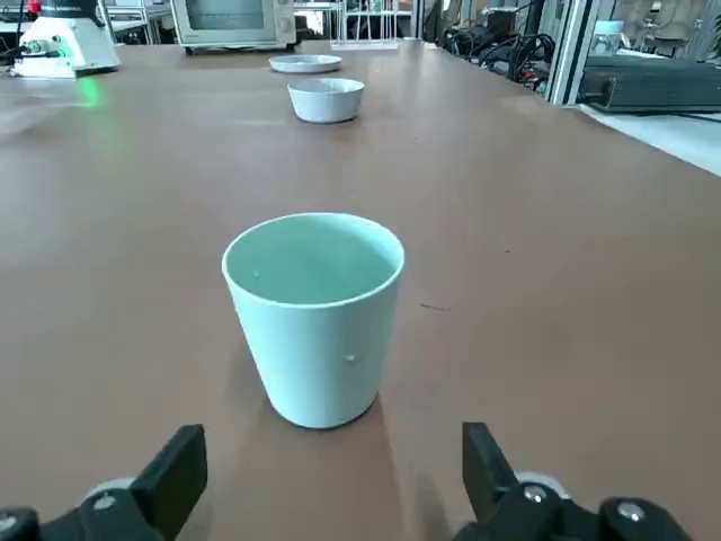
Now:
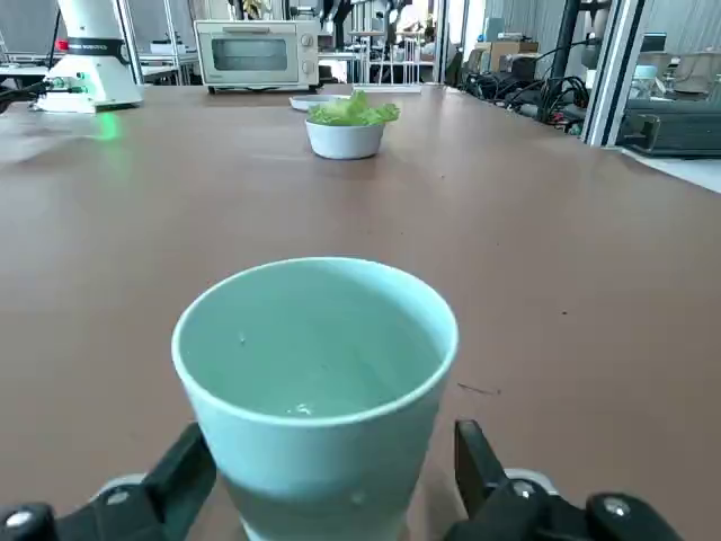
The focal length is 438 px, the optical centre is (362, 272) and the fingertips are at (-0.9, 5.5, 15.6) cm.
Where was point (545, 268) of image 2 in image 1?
[499, 216]
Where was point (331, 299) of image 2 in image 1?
[321, 240]
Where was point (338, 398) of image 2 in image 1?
[327, 298]
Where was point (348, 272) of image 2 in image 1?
[331, 223]
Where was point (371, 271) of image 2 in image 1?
[346, 221]
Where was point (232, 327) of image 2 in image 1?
[251, 267]
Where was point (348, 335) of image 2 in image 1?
[334, 266]
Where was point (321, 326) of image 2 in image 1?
[315, 260]
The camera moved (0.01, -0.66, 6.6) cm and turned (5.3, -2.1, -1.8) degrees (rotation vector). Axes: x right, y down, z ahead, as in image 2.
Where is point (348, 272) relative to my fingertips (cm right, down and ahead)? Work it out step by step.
Match in image 1: (331, 223)
Lens distortion: small
Without the rotation = (331, 223) rotated by (-5.3, 2.1, 1.8) degrees = (348, 263)
Parallax in y = 263 - 272 = -9 px, too small to triangulate
Depth by eye ≈ 14.8 cm
Right of the camera = (x - centre x) * depth / focal length = (348 - 362) * 14.8 / 438 = -0.5 cm
Down from the camera = (y - centre y) * depth / focal length = (272 - 272) * 14.8 / 438 = 0.0 cm
From the fingertips = (right, down, depth) - fingertips = (-0.5, 0.0, 14.8) - (-0.9, 5.5, 15.6) = (0.4, -5.5, -0.8) cm
Would closing now pinch that exact spot? no
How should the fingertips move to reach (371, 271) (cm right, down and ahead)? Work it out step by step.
Match in image 1: (346, 221)
Lens distortion: small
Without the rotation = (346, 221) rotated by (-5.3, 2.1, 1.8) degrees = (363, 262)
Parallax in y = 262 - 271 = -9 px, too small to triangulate
Depth by eye ≈ 14.5 cm
Right of the camera = (x - centre x) * depth / focal length = (371 - 362) * 14.5 / 438 = 0.3 cm
Down from the camera = (y - centre y) * depth / focal length = (271 - 272) * 14.5 / 438 = 0.0 cm
From the fingertips = (right, down, depth) - fingertips = (0.3, 0.0, 14.5) - (-0.9, 5.5, 15.6) = (1.2, -5.5, -1.1) cm
Would closing now pinch that exact spot? no
